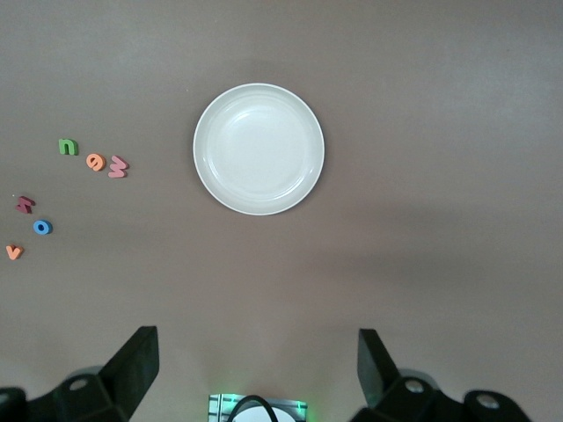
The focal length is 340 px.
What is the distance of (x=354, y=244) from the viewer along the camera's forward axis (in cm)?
58.2

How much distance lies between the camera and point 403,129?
529 millimetres

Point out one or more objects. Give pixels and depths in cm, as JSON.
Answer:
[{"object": "beige plate", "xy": [259, 149], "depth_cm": 53.3}]

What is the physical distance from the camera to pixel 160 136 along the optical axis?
1.748ft

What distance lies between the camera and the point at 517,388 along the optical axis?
66.1cm

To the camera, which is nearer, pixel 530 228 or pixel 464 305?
pixel 530 228

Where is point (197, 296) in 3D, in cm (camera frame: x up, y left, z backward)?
(-15.2, 15.5, -61.2)

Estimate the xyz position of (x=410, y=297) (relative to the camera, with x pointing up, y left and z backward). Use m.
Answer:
(-0.153, -0.228, -0.610)

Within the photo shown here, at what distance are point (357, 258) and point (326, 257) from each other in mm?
53

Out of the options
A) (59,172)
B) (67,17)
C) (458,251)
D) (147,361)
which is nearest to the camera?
(147,361)

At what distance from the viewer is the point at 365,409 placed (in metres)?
0.089

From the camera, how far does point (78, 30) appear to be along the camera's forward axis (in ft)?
1.607

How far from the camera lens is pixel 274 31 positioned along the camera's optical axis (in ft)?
1.609

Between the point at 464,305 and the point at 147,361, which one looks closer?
the point at 147,361

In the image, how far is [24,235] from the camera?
1.898 ft

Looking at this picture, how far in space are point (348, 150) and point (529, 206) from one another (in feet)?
1.050

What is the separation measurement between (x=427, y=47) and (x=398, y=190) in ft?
0.709

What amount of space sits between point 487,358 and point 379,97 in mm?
532
